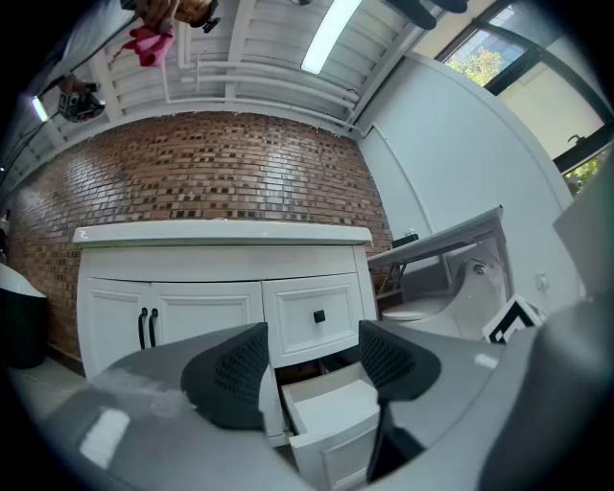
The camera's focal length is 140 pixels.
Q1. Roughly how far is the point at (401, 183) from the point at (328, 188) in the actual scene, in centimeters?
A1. 62.3cm.

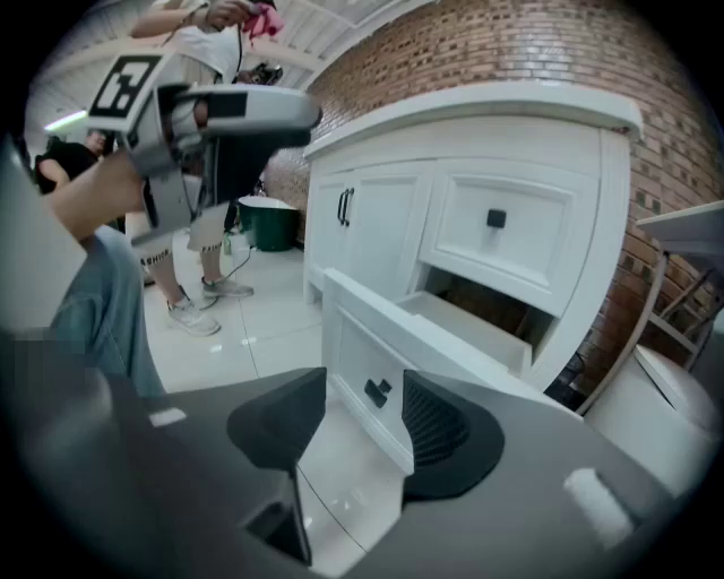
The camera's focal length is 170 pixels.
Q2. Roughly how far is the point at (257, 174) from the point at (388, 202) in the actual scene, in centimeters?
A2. 32.5cm.

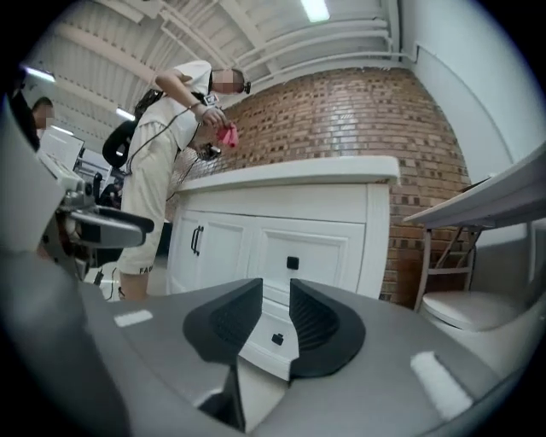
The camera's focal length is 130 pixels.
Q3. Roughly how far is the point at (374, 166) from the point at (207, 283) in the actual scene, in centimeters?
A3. 63.4cm.

